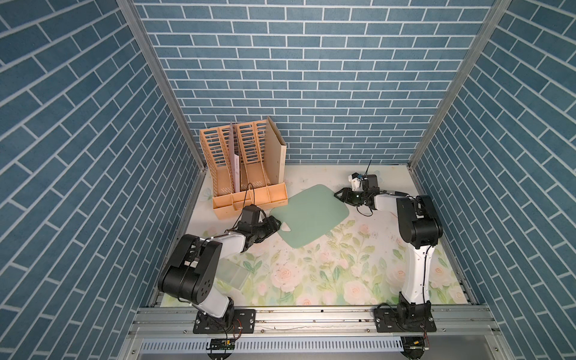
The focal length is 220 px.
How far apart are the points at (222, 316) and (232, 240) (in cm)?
22.7
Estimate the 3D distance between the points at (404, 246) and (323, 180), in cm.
60.2
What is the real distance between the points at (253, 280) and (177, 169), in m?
0.621
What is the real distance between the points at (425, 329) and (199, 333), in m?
0.747
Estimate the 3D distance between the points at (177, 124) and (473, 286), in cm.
142.6
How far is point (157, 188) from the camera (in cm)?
87.2
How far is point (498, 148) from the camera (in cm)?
73.5
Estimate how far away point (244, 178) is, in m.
1.060
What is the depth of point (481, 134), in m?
0.802
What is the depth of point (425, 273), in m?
0.622
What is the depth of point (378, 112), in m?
1.028
